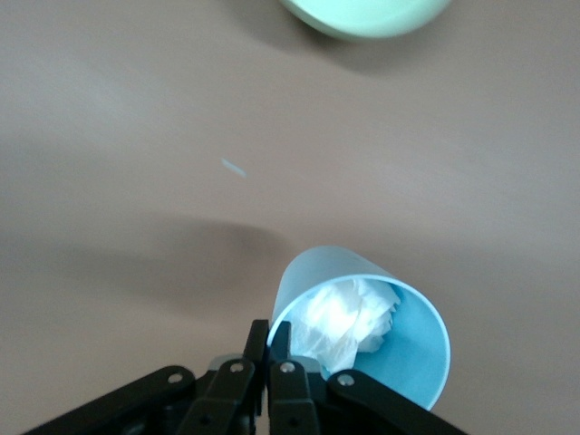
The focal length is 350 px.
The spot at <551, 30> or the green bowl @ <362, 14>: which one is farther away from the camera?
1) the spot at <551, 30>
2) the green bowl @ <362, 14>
1

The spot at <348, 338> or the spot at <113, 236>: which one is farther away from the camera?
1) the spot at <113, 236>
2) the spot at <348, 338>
1

